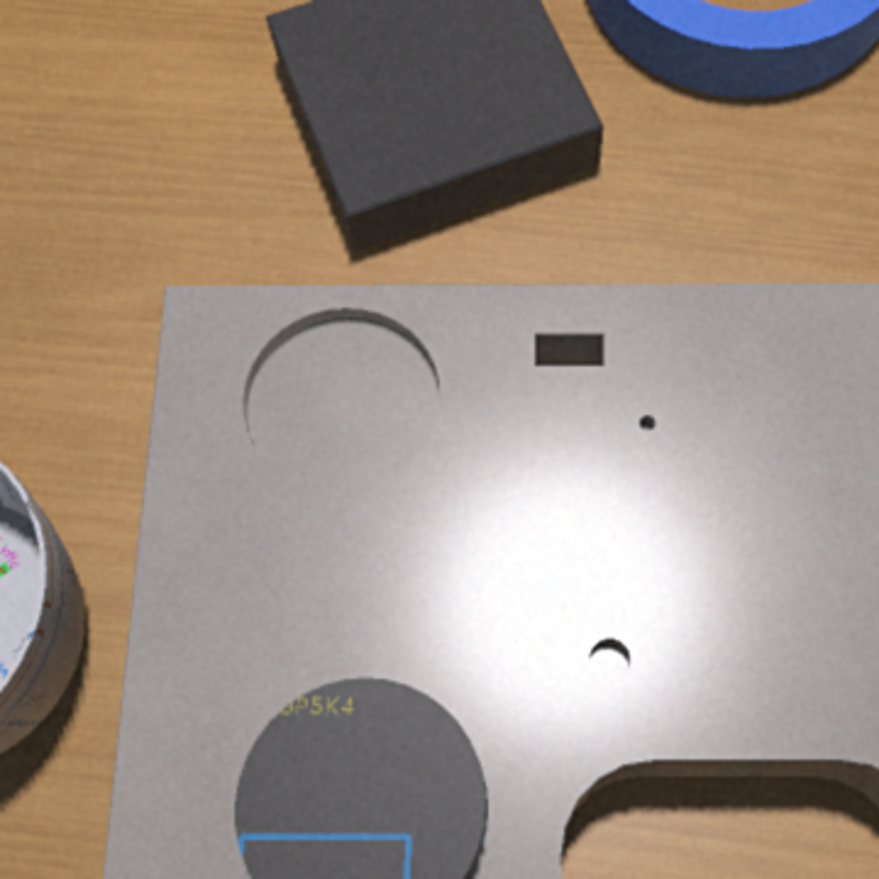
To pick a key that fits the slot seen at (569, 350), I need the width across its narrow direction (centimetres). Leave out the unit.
0.9
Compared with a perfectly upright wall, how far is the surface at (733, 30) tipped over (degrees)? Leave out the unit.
90
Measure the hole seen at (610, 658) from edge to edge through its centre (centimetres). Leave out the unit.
1.0
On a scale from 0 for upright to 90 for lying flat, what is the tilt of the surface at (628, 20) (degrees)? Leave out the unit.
1
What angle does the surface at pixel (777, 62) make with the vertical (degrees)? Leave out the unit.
0
